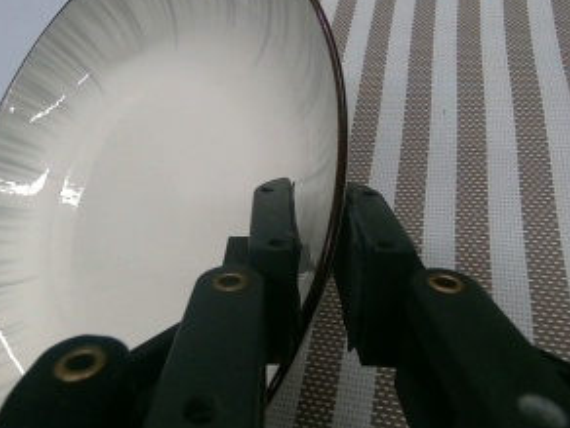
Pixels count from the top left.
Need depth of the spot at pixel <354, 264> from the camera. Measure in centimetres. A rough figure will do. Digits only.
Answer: 8
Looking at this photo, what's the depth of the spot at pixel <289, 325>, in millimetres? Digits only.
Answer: 76
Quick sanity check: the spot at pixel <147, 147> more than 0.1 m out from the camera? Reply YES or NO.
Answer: YES
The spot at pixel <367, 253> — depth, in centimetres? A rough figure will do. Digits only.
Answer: 7
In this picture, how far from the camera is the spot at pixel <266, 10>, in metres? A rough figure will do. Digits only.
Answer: 0.12
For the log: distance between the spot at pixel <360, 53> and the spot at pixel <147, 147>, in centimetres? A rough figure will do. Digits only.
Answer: 12
